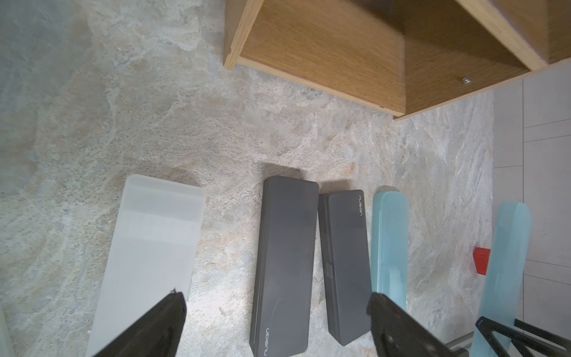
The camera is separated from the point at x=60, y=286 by 16.2 cm.
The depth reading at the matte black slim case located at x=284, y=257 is 22.9 cm.
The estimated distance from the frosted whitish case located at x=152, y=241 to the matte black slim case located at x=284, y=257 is 13.3 cm.
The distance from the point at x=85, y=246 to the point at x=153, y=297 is 7.1 cm.
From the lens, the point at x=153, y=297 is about 17.3 cm away.
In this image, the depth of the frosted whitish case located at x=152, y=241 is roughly 17.2 cm.
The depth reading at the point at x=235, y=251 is 22.7 cm.
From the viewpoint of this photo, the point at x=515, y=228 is 26.7 cm away.
